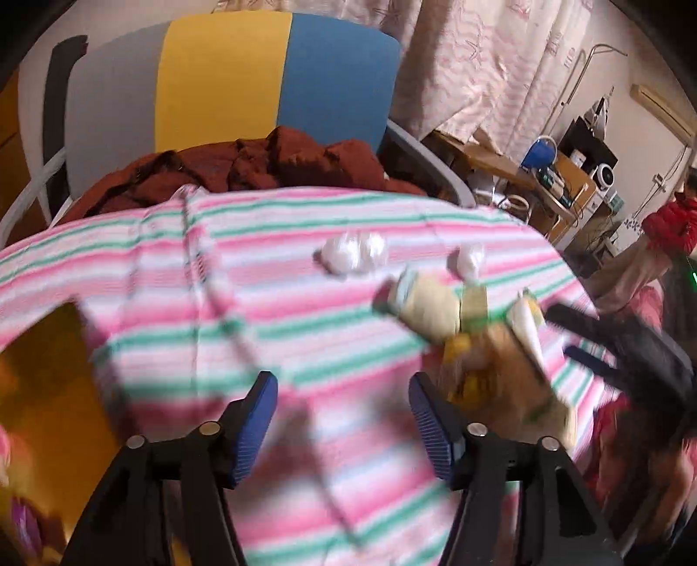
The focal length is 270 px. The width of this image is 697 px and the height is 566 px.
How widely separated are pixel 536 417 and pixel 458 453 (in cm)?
16.2

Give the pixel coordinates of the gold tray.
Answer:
(48,383)

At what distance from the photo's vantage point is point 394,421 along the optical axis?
20.4cm

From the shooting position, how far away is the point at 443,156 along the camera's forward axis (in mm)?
787

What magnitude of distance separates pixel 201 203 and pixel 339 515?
363 mm

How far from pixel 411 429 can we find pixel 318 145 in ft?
2.13

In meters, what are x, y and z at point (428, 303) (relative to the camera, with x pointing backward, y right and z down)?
(-0.246, 0.081, -0.001)

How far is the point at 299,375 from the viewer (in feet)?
0.69

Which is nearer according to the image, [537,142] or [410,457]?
[410,457]

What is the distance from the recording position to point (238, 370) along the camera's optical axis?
0.19m

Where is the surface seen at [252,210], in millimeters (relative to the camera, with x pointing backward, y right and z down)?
(-309, -114, -118)

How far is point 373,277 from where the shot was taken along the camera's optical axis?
29.5 cm

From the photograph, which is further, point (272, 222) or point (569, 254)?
point (569, 254)

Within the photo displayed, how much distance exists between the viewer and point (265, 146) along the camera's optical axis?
0.59m

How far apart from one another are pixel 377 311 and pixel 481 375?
0.392 feet

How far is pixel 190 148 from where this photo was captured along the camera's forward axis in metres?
0.58

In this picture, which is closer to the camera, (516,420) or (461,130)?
(516,420)

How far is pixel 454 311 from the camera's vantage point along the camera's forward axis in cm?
24.7
